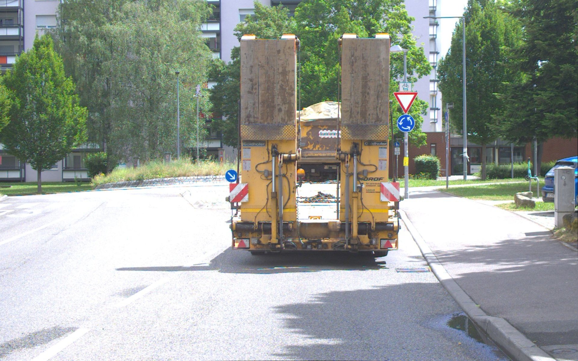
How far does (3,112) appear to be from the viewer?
46.0 m

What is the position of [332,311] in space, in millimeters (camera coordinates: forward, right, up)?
(11177, 494, -1446)

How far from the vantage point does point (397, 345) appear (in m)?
9.15

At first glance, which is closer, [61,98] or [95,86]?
[61,98]

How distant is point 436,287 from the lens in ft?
43.9

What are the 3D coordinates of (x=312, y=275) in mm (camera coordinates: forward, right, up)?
(14669, 357, -1388)

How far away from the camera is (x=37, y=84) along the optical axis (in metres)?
69.8

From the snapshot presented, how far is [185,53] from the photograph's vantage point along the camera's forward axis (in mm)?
78202

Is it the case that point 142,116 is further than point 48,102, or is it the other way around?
point 142,116

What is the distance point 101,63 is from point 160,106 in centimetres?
553

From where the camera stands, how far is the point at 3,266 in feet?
50.4

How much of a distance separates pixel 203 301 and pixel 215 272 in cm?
313

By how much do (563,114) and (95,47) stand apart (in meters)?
47.0

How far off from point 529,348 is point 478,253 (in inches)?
360

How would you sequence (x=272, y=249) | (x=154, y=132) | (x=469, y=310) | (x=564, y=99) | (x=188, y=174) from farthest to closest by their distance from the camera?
(x=154, y=132), (x=188, y=174), (x=564, y=99), (x=272, y=249), (x=469, y=310)

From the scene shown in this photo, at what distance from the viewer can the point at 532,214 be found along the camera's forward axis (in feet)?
86.3

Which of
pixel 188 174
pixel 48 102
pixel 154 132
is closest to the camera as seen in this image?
pixel 188 174

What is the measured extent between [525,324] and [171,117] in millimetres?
69222

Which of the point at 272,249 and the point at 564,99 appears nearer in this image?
the point at 272,249

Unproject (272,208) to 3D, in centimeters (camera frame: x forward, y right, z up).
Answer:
(1523, -22, -46)

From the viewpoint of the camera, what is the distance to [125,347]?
28.6ft

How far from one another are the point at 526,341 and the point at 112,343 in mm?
3527

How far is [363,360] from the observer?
8334 mm
